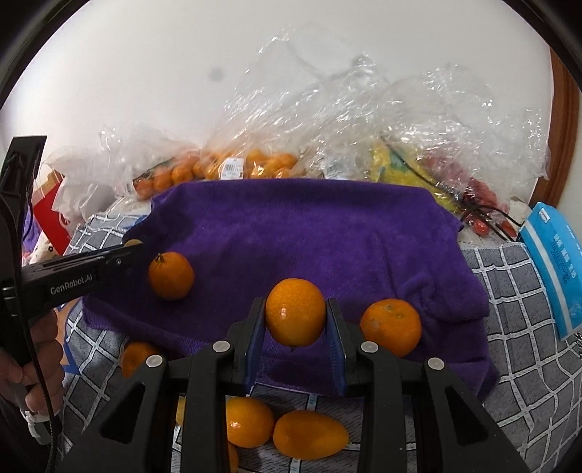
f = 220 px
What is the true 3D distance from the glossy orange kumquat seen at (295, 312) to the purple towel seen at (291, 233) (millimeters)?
141

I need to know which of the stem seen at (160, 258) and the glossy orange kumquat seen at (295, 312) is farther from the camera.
stem

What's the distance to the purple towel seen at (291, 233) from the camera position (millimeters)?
235

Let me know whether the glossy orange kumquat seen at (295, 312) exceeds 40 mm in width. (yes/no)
no

